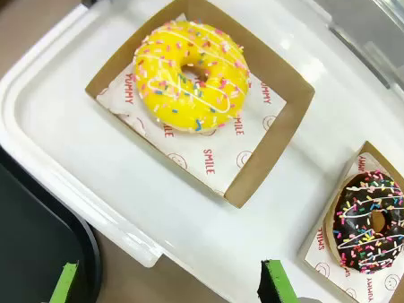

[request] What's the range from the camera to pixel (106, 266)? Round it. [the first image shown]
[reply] 23 cm or so.
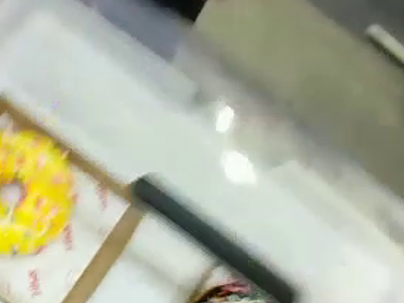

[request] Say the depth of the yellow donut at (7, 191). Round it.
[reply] The camera is 37 cm from the yellow donut at (7, 191).
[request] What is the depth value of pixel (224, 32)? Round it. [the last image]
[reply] About 158 cm.
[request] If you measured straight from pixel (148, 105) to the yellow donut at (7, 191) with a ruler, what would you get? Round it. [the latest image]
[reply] Just about 14 cm.
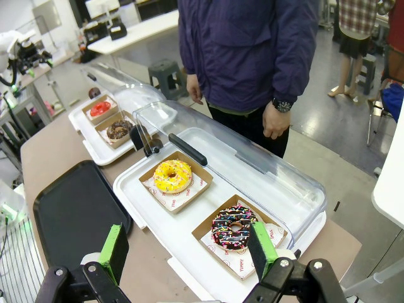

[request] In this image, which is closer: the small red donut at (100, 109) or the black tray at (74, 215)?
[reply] The black tray sits closer.
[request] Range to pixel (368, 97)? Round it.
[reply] I'd say 204 cm.
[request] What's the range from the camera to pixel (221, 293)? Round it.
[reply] 37 cm, roughly.
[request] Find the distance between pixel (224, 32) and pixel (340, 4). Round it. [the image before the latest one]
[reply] Straight line: 50 cm.
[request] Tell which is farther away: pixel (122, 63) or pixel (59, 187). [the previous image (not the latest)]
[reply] The more distant is pixel (122, 63).
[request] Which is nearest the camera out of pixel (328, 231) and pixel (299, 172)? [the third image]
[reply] It looks like pixel (328, 231) is nearer.
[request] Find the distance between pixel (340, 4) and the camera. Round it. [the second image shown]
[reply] That's 179 cm.
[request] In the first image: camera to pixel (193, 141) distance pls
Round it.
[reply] Roughly 26 cm.
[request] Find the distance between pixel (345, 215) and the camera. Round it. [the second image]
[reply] Roughly 48 cm.
